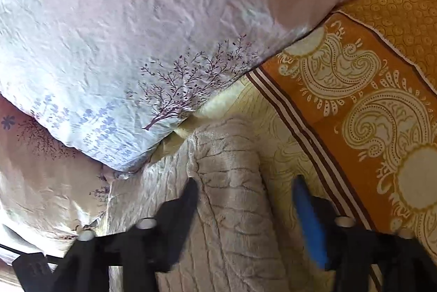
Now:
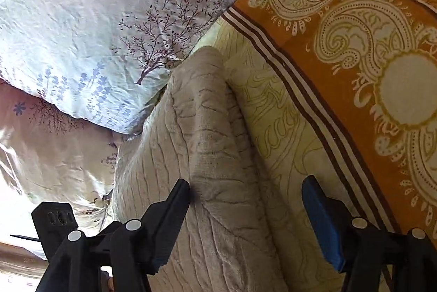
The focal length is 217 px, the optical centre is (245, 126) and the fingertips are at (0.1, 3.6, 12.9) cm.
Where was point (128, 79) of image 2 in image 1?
[136, 124]
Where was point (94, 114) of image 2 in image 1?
[90, 148]
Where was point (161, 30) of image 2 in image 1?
[185, 82]
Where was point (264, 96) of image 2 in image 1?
[291, 172]
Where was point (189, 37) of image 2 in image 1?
[210, 91]
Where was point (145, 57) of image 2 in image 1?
[160, 106]
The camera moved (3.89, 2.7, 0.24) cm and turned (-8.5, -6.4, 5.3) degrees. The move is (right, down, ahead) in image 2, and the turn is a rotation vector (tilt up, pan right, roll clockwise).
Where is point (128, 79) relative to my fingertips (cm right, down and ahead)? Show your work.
Match in image 1: (136, 124)
Lens distortion: too large to triangulate
Depth by eye ≈ 20.6 cm
Right of the camera ≈ -12.7 cm
Down from the camera ≈ -5.0 cm
Offset = (right, down, depth) − fingertips = (-12.7, -5.0, 20.6) − (0.1, 3.6, 12.9) = (-12.8, -8.6, 7.7) cm
Would the fingertips close on that exact spot? no
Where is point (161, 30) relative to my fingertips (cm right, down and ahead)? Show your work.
Match in image 1: (185, 82)
Lens distortion: too large to triangulate
Depth by eye ≈ 16.8 cm
Right of the camera ≈ -7.4 cm
Down from the camera ≈ -8.5 cm
Offset = (right, down, depth) − fingertips = (-7.4, -8.5, 16.8) − (0.1, 3.6, 12.9) = (-7.5, -12.1, 3.9) cm
Would the fingertips close on that exact spot? no
